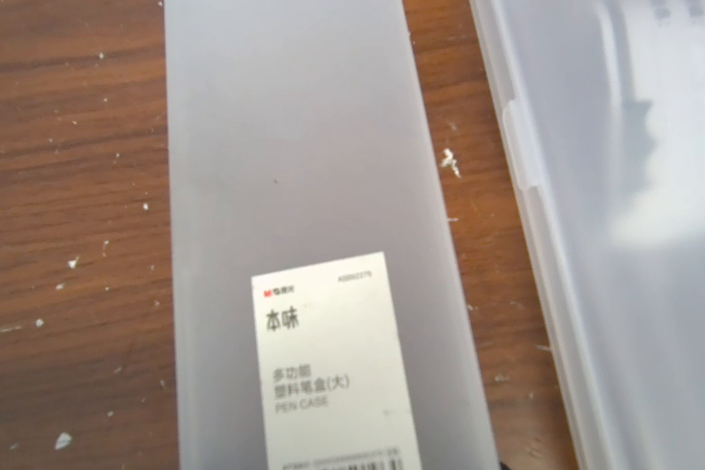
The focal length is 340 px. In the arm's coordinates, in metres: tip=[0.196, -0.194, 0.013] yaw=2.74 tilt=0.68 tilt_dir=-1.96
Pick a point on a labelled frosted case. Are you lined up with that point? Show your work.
Labelled frosted case: at (677, 189)
Spot straight below the gripper: (348, 461)
Error right in the picture ≈ 0.093 m
Error up in the picture ≈ 0.069 m
Picture right, in the arm's axes = (cos(yaw), sin(yaw)) = (cos(2.74), sin(2.74)) = (-0.920, 0.391)
Picture up, in the arm's axes = (-sin(yaw), cos(yaw)) = (-0.391, -0.920)
Move = error right * picture right + error up * picture up = 0.093 * (-0.920, 0.391) + 0.069 * (-0.391, -0.920) = (-0.113, -0.027) m
New position = tip + move = (0.196, -0.194) + (-0.113, -0.027) = (0.083, -0.221) m
Distance to move = sqrt((-0.113)^2 + (-0.027)^2) = 0.116 m
Lined up (within 0.02 m)? 0.116 >= 0.02, so no
